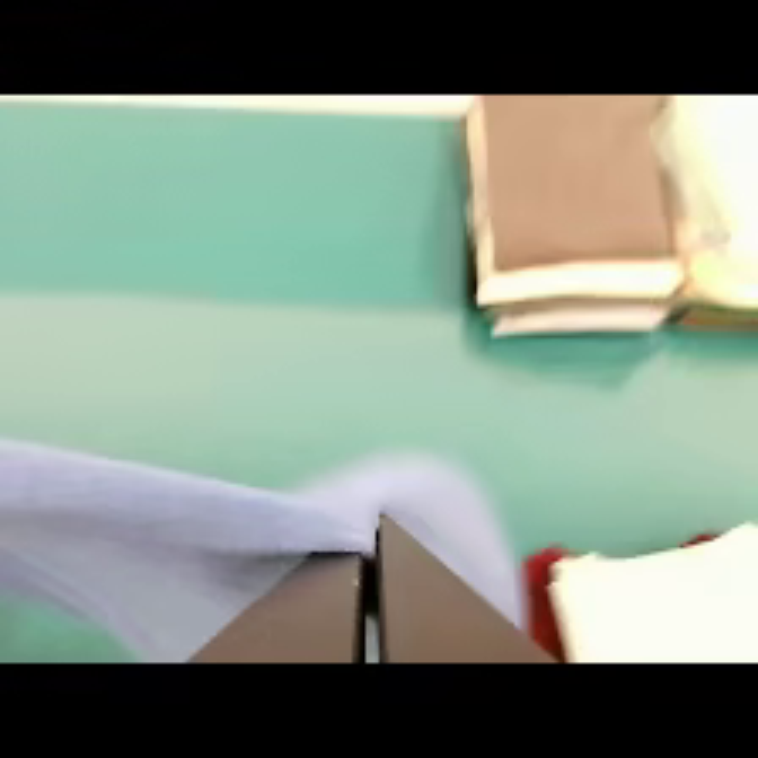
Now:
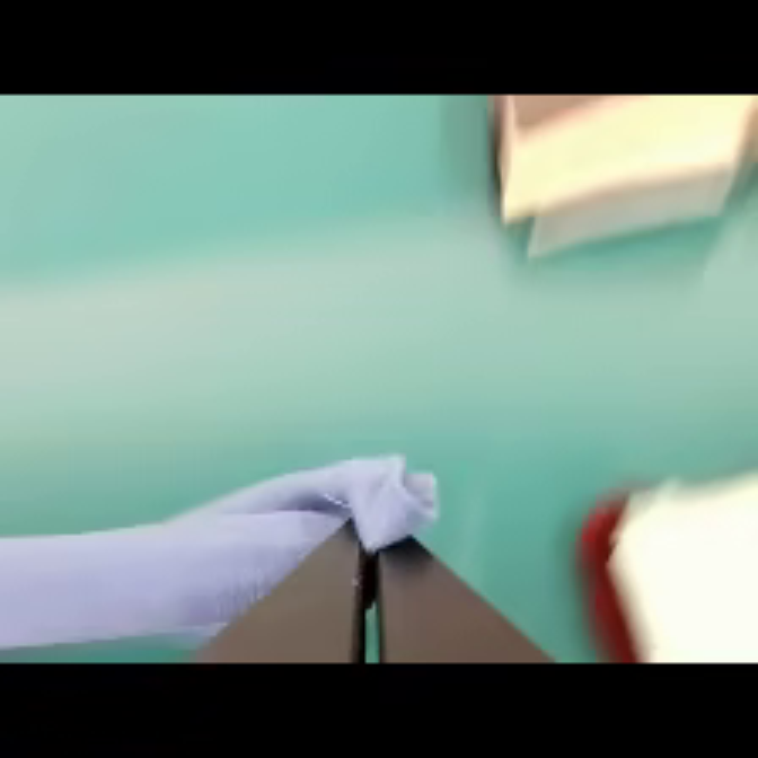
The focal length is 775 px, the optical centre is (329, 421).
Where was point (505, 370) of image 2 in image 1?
[466, 438]
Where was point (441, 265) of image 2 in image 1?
[417, 340]
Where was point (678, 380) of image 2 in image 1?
[611, 466]
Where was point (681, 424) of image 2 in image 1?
[611, 503]
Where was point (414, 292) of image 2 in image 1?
[391, 360]
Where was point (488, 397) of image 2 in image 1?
[449, 459]
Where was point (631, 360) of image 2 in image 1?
[573, 443]
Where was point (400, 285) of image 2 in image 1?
[380, 352]
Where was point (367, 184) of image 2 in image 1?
[359, 260]
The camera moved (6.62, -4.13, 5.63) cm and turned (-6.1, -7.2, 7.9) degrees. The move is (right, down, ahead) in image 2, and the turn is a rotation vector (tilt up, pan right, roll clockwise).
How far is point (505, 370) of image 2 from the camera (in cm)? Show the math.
In image 1: (466, 438)
Lens distortion: small
With the camera's turn undone = (466, 438) rotated by (6.1, 7.2, -7.9) degrees = (565, 328)
Shift in x = 565 − 505 = 60 px
Pixels from centre = 565 − 329 = 236 px
Depth = (focal length × move right − pixels from centre × move ahead) ÷ shift = (775 × 6.62 − 236 × 5.63) ÷ 60 = (5130.5 − 1328.68) ÷ 60 = 3801.82 ÷ 60 = 63.4 cm
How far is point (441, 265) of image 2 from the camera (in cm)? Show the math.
In image 1: (417, 340)
Lens distortion: small
With the camera's turn undone = (417, 340) rotated by (6.1, 7.2, -7.9) degrees = (501, 234)
Shift in x = 501 − 441 = 60 px
Pixels from centre = 501 − 329 = 172 px
Depth = (focal length × move right − pixels from centre × move ahead) ÷ shift = (775 × 6.62 − 172 × 5.63) ÷ 60 = (5130.5 − 968.36) ÷ 60 = 4162.14 ÷ 60 = 69.4 cm
